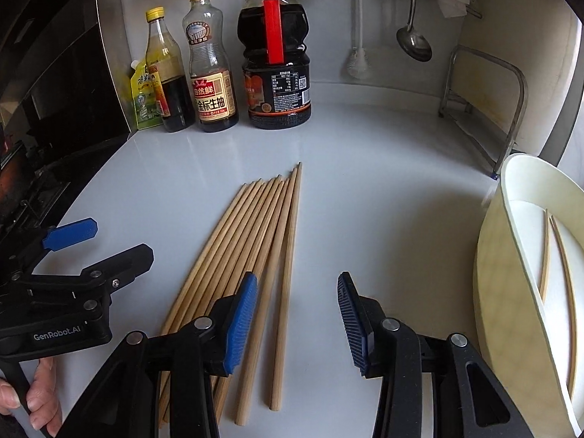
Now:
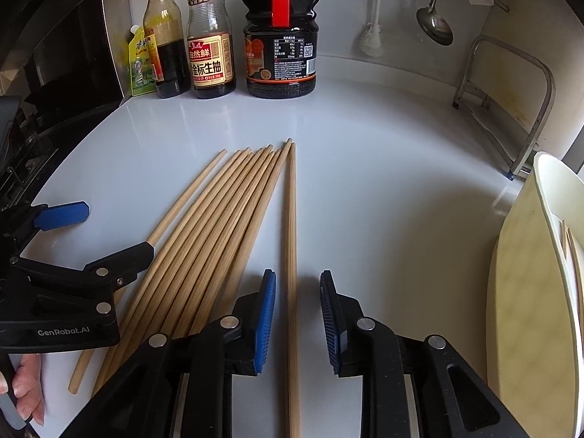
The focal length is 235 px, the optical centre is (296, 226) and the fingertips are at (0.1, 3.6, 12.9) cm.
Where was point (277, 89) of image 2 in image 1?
[277, 120]
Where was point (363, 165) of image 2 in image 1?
[360, 183]
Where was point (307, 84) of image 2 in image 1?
[304, 113]
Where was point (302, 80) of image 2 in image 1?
[299, 111]
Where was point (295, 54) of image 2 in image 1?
[291, 88]
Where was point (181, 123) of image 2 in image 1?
[189, 154]
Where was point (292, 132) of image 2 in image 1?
[295, 157]
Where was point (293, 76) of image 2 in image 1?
[291, 107]
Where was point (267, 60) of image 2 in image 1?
[266, 95]
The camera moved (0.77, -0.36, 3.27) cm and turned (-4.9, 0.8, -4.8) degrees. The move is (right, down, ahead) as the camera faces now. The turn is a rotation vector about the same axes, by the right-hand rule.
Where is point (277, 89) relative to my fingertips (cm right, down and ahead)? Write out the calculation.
In image 1: (277, 120)
Lens distortion: too large to triangulate
Depth by eye ≈ 26.6 cm
Right of the camera ≈ -2.6 cm
Down from the camera ≈ -17.7 cm
Offset = (right, down, depth) − fingertips = (-2.6, -17.7, 26.6) − (0.1, 3.6, 12.9) = (-2.7, -21.3, 13.7) cm
If I closed now, would that point be between the fingertips? no
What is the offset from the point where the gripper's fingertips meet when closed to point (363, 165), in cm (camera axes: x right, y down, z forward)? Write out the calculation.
In image 1: (360, 183)
Lens distortion: small
Corrected for the turn = (360, 183) rotated by (4.9, -0.8, 4.8) degrees = (362, 168)
Parallax in y = 168 − 165 = 3 px, too small to triangulate
Depth by eye ≈ 19.4 cm
Right of the camera ≈ 5.8 cm
Down from the camera ≈ -5.3 cm
Offset = (right, down, depth) − fingertips = (5.8, -5.3, 19.4) − (0.1, 3.6, 12.9) = (5.7, -8.9, 6.5) cm
If I closed now, would that point be between the fingertips? no
